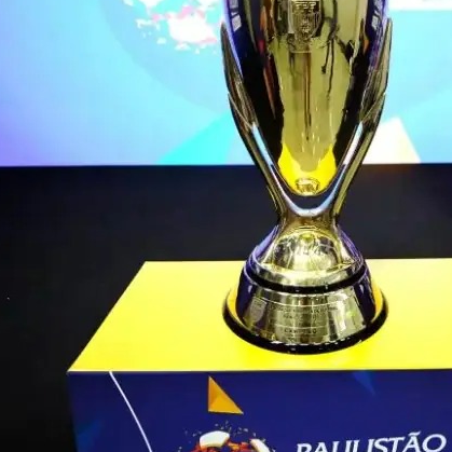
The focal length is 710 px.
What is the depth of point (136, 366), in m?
0.94
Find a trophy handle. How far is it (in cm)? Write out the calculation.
Location: (367, 120)
Edge pixels: (337, 217), (393, 21)
Size in pixels = sqrt((393 - 337)^2 + (217 - 21)^2) = 204 px
True size ≈ 28.1 cm
Distance from the camera = focal length * true size / size in pixels = 710 * 28.1 / 204 = 97.8 cm
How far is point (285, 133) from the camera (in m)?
0.96
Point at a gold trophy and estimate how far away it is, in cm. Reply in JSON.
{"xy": [306, 117], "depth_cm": 94.4}
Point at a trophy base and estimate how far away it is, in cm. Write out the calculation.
Location: (305, 313)
Edge pixels: (223, 313), (385, 313)
Size in pixels = 385 - 223 = 162 px
True size ≈ 22.6 cm
Distance from the camera = focal length * true size / size in pixels = 710 * 22.6 / 162 = 99.0 cm
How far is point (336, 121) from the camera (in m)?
0.95
